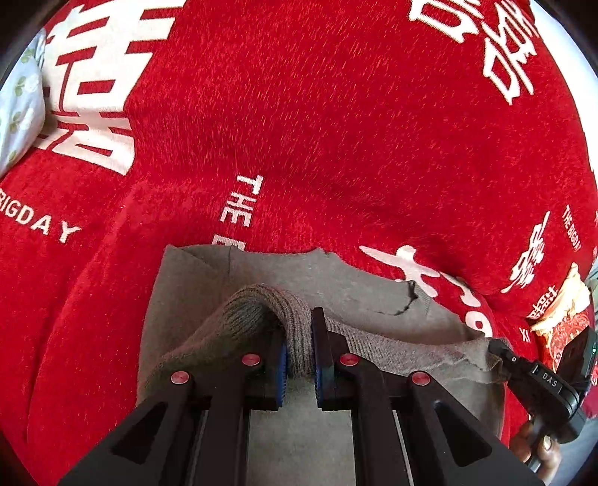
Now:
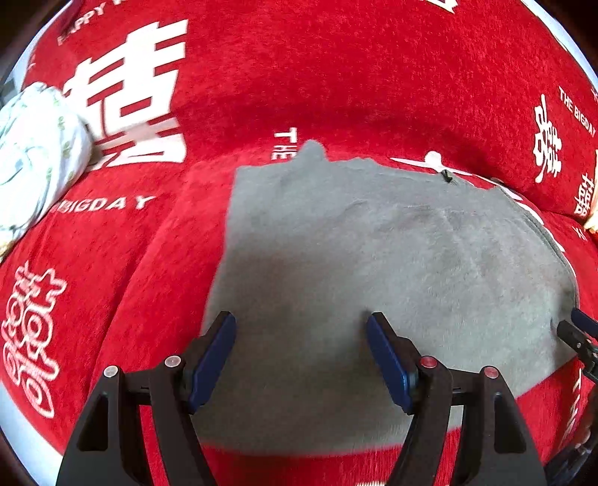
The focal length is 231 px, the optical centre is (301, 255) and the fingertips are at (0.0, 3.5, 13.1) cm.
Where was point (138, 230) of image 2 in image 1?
[58, 274]
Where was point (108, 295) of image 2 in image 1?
[29, 353]
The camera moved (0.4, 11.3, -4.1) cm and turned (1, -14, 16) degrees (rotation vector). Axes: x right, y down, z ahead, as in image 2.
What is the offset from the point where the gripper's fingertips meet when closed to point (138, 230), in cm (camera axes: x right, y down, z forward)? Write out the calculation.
In image 1: (58, 274)
Lens distortion: too large to triangulate
Depth by eye ≈ 22.2 cm
Right of the camera ≈ -19.1 cm
Down from the camera ≈ -2.9 cm
Offset = (right, down, depth) − fingertips = (-19.1, -2.9, 22.2) − (0.0, 3.5, 13.1) = (-19.1, -6.4, 9.1) cm
Between the fingers? no
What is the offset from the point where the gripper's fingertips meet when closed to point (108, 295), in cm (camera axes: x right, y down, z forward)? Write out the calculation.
In image 1: (29, 353)
Lens distortion: too large to triangulate
Depth by eye ≈ 16.5 cm
Right of the camera ≈ -18.9 cm
Down from the camera ≈ 3.9 cm
Offset = (right, down, depth) − fingertips = (-18.9, 3.9, 16.5) − (0.0, 3.5, 13.1) = (-18.9, 0.4, 3.4) cm
Between the fingers? no
